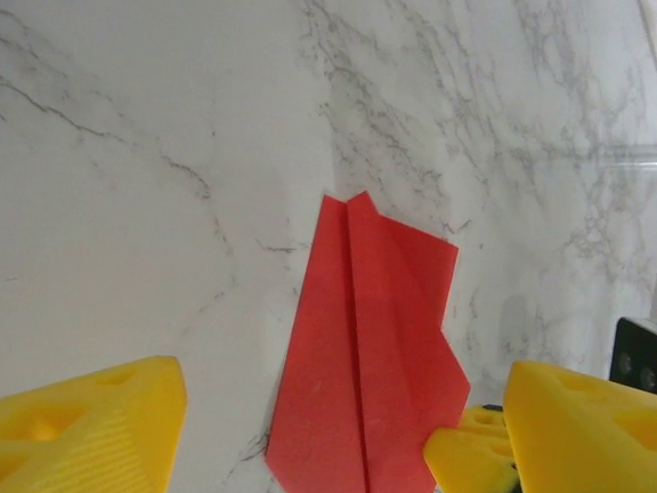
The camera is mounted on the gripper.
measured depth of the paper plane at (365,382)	190 mm
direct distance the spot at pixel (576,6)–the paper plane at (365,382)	319 mm
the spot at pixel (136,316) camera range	126 mm
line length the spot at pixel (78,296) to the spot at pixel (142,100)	54 mm
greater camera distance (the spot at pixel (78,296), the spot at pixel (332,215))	the spot at pixel (332,215)
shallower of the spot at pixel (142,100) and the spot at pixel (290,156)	the spot at pixel (142,100)
